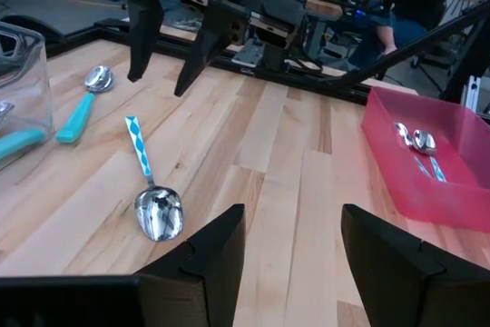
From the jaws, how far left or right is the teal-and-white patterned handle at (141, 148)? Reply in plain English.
With respect to the gripper tips, the lateral displacement of the teal-and-white patterned handle at (141, 148) is 157 mm to the left.
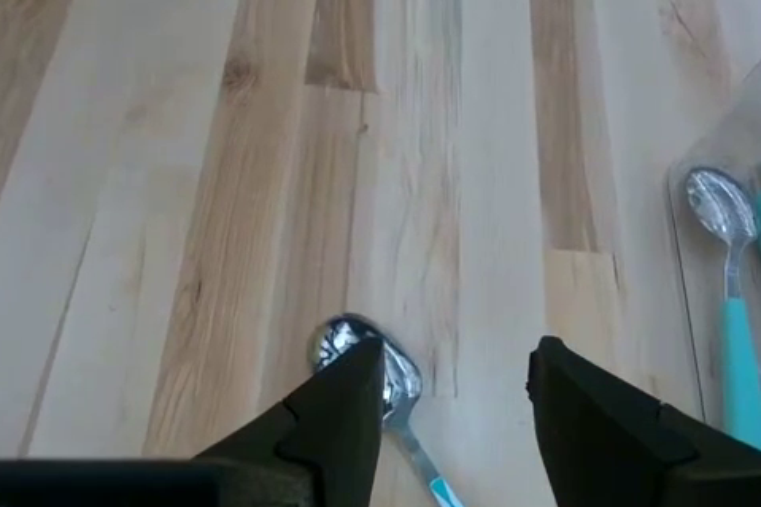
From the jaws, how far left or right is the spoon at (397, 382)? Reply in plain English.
With respect to the gripper tips, the lateral displacement of the spoon at (397, 382) is 15 mm to the left.
